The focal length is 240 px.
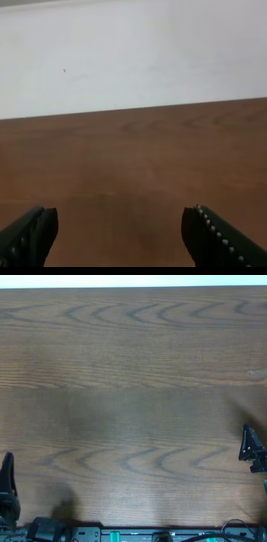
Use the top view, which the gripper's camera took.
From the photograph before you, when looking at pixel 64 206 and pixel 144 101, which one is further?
pixel 144 101

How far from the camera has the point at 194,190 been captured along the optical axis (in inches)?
23.81

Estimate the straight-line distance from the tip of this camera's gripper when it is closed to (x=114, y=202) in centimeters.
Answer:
51.5

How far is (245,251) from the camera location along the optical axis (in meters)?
0.065

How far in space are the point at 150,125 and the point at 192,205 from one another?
304 mm

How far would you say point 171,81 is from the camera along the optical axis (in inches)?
31.35

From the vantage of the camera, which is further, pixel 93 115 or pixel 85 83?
pixel 93 115

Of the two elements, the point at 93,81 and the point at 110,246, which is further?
the point at 93,81

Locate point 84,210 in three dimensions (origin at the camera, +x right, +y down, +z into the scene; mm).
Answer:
(-121, 187, 580)

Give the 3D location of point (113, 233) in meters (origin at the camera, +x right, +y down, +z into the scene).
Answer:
(-0.046, 0.223, 0.535)

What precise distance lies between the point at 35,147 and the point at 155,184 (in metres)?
0.398

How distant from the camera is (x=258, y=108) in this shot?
32.19 inches

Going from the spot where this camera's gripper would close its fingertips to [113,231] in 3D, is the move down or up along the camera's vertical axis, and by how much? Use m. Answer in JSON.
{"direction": "down", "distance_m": 0.186}

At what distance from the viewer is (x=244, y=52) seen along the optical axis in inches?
29.18

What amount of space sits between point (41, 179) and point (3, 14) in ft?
1.521

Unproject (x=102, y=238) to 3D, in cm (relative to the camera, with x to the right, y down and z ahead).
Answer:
(-6.9, 23.1, 52.7)

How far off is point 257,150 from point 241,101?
0.749 ft

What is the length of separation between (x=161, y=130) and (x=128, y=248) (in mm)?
380

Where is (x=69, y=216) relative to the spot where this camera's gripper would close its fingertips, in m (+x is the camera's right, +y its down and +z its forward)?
(-0.149, 0.167, 0.475)

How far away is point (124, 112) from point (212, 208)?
43.3 centimetres

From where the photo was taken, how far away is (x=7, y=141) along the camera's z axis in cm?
77.9

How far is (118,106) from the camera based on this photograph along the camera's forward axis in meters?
0.852

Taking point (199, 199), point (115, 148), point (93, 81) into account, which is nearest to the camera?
point (199, 199)

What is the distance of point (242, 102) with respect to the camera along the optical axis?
846 millimetres

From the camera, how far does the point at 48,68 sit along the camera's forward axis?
0.743 meters

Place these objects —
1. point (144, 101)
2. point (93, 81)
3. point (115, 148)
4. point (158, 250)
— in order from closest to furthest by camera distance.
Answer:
point (158, 250), point (115, 148), point (93, 81), point (144, 101)

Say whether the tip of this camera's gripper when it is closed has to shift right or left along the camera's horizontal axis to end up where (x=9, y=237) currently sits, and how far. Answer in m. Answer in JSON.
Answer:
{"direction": "left", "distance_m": 0.030}
